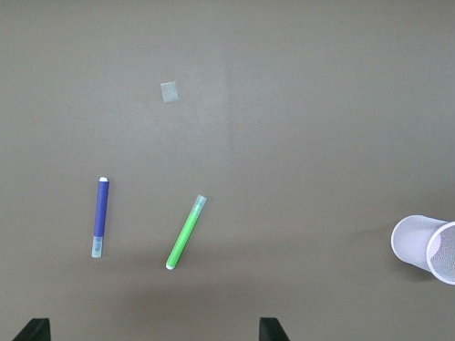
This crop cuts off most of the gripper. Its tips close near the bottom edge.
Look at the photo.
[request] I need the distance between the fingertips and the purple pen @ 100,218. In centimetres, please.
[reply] 42.9
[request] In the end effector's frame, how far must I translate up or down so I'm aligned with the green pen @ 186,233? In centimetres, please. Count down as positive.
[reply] 4.1
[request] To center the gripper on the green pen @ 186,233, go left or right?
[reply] right
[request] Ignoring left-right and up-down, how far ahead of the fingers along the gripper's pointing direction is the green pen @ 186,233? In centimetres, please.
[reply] 40.9
